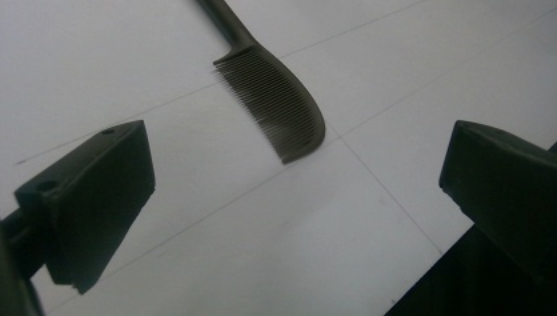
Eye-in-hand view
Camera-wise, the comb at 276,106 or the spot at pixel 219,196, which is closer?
The spot at pixel 219,196.

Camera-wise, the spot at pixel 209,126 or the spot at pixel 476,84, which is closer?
The spot at pixel 209,126.

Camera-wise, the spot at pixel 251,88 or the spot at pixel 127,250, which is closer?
The spot at pixel 127,250.

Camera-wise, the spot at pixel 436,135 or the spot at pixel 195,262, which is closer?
The spot at pixel 195,262.

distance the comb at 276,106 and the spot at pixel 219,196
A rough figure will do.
0.09 meters.

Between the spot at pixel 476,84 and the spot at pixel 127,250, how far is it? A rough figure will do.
0.33 meters.

